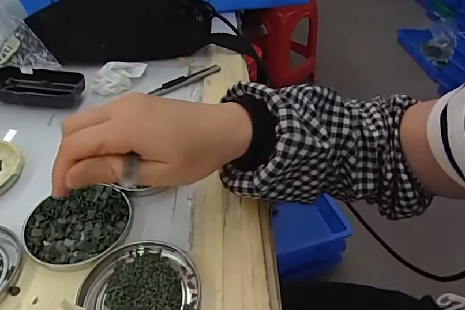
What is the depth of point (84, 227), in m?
0.293
